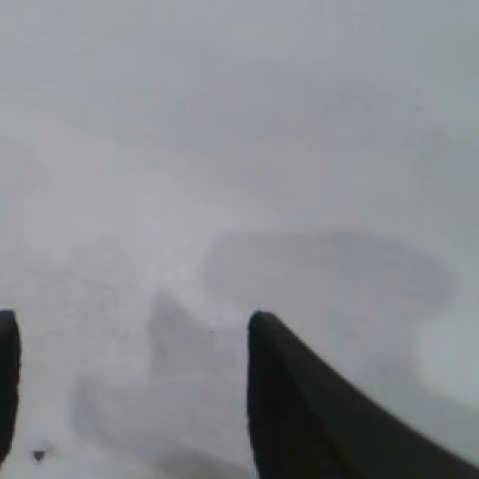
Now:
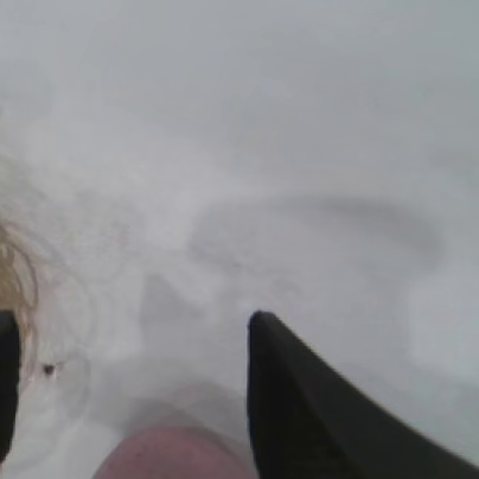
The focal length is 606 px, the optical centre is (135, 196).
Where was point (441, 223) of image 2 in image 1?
[397, 271]
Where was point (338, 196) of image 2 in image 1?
[298, 254]
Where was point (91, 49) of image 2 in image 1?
[52, 136]
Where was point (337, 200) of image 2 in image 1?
[297, 259]
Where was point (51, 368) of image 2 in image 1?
[42, 454]
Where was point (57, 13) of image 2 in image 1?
[18, 106]
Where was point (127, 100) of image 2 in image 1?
[90, 181]
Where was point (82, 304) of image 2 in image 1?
[64, 386]
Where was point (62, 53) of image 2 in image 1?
[25, 143]
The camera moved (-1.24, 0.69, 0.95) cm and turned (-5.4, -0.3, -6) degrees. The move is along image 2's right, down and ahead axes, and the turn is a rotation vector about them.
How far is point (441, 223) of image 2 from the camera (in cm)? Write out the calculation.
Same point in image 1: (397, 271)
Lens distortion: small
With the camera's turn undone = (397, 271) rotated by (5.4, 0.3, 6) degrees = (392, 241)
Parallax in x = 392 - 441 = -49 px
Pixels from centre = 392 - 135 = 257 px
Depth = (focal length * move right - pixels from centre * move ahead) / parallax = (606 * (-1.24) - 257 * 0.95) / (-49) = (-751.44 - 244.15) / (-49) = -995.59 / (-49) = 20.3 cm
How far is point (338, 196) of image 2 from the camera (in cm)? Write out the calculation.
Same point in image 1: (298, 254)
Lens distortion: small
With the camera's turn undone = (298, 254) rotated by (5.4, 0.3, 6) degrees = (296, 214)
Parallax in x = 296 - 338 = -42 px
Pixels from centre = 296 - 135 = 161 px
Depth = (focal length * move right - pixels from centre * move ahead) / parallax = (606 * (-1.24) - 161 * 0.95) / (-42) = (-751.44 - 152.95) / (-42) = -904.39 / (-42) = 21.5 cm
